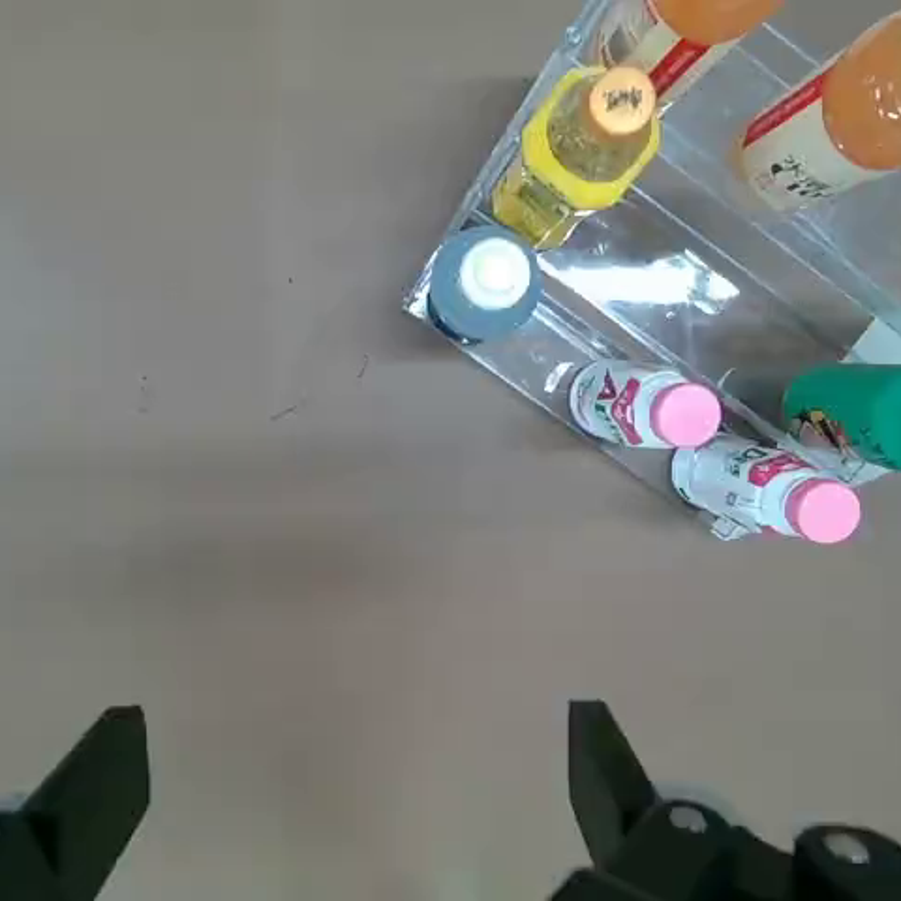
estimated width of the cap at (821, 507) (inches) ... 1.7
